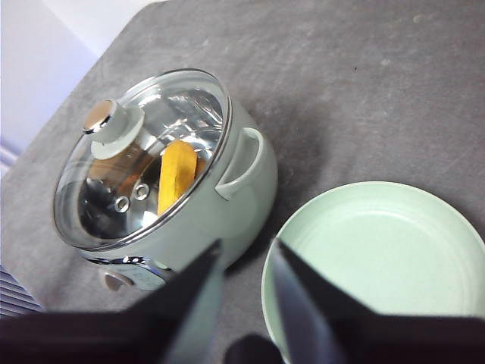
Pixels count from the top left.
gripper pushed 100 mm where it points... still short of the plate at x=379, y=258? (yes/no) Yes
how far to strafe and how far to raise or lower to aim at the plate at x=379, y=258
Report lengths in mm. 125 right, 116 down
